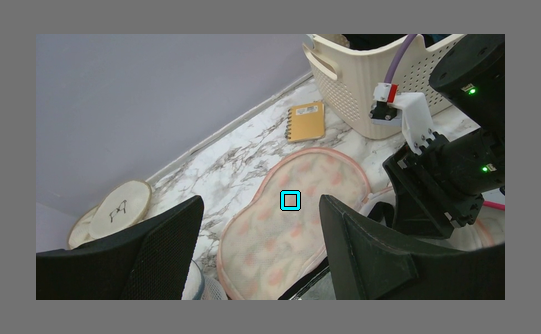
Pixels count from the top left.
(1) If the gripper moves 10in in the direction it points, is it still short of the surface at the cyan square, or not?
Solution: No
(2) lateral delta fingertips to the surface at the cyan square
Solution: Right 1.6in
